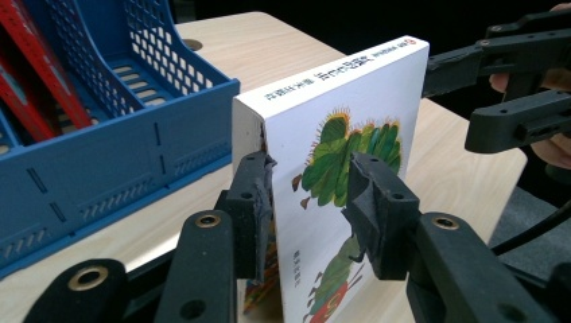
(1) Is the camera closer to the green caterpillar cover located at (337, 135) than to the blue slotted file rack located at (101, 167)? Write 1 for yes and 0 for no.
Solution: 1
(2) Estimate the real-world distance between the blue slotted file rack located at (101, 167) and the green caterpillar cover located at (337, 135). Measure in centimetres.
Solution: 18.8 cm.
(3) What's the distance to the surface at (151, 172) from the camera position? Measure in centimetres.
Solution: 25.7 cm.
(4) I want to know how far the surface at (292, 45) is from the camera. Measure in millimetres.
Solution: 568 mm.
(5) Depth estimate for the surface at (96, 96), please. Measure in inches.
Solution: 13.2 in.
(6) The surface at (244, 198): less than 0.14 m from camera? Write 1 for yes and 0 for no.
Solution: 1
